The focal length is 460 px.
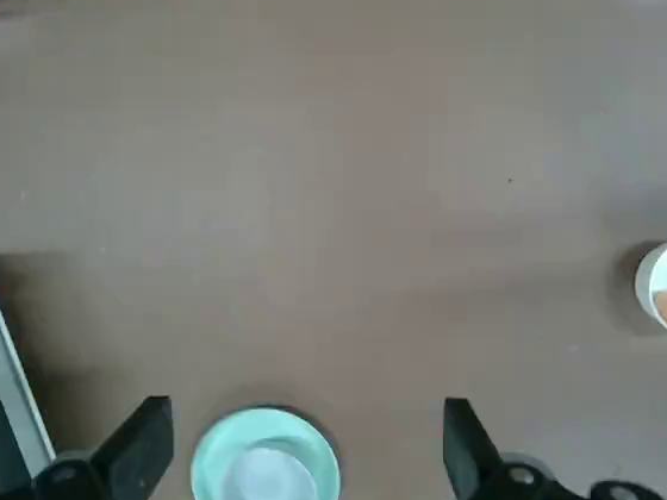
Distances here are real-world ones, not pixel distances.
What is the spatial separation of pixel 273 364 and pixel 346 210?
0.216 meters

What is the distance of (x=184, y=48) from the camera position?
560mm

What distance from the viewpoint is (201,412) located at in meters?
0.592

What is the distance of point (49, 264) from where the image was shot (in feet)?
1.914

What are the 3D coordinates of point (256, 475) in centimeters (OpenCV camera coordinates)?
(-9.8, 28.9, 58.6)

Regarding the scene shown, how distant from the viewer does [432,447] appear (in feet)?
1.927

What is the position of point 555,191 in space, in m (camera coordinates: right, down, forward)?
(0.270, -0.072, 0.560)

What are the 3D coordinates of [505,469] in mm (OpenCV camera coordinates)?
(37, 47, 98)

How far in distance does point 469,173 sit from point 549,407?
314 mm

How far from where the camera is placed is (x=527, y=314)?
0.572 metres

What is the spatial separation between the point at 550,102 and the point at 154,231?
1.672 feet

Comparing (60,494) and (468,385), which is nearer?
(60,494)

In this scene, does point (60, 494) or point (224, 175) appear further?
point (224, 175)

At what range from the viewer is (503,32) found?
54.9cm

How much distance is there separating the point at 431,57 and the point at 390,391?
1.356 feet

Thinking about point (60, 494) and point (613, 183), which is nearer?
point (60, 494)

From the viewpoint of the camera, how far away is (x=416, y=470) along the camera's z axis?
590 mm

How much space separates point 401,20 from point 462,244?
279mm

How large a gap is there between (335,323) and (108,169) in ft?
1.116

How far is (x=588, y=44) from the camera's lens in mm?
547

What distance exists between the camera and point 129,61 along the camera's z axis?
0.563 metres
